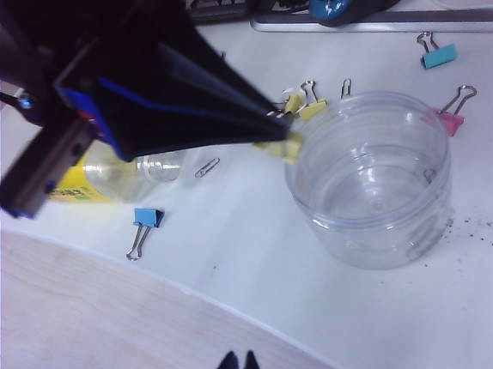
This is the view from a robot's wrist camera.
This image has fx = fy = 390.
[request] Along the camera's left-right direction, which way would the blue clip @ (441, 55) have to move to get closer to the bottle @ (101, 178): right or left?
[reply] Left.
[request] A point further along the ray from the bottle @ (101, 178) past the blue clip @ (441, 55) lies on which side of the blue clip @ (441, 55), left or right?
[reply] Right.
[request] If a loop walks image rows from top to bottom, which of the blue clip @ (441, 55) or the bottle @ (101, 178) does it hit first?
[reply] The blue clip.
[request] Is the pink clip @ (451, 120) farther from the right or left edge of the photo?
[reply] Left.
